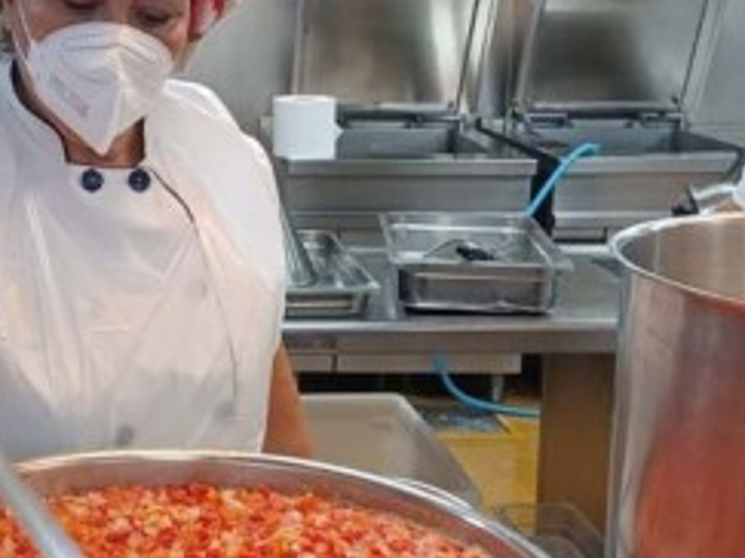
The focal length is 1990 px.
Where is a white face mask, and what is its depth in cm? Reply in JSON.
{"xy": [96, 78], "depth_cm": 187.3}
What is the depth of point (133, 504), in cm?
171.3
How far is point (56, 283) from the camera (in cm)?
191.1
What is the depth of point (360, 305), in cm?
309.7
